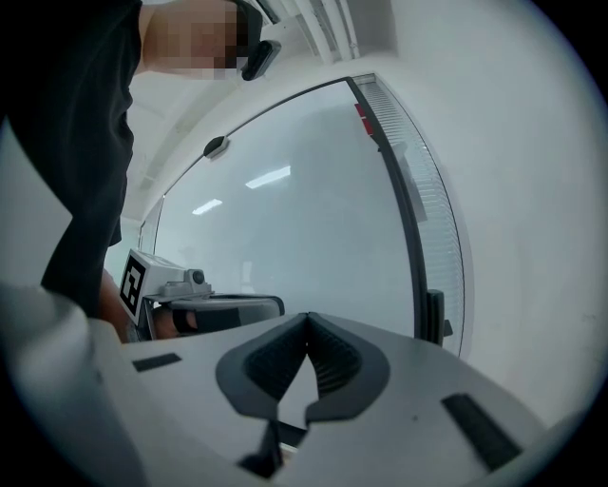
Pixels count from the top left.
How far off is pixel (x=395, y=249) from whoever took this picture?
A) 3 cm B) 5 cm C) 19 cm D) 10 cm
C) 19 cm
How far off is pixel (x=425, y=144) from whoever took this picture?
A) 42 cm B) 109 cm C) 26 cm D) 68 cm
A) 42 cm
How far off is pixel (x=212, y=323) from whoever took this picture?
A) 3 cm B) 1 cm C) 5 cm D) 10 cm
D) 10 cm
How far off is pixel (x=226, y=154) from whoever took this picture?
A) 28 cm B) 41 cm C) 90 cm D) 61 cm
B) 41 cm
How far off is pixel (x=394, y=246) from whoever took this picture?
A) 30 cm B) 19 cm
B) 19 cm
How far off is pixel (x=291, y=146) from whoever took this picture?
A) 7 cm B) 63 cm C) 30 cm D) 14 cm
C) 30 cm
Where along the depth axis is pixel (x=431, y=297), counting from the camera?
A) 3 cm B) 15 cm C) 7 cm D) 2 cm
B) 15 cm
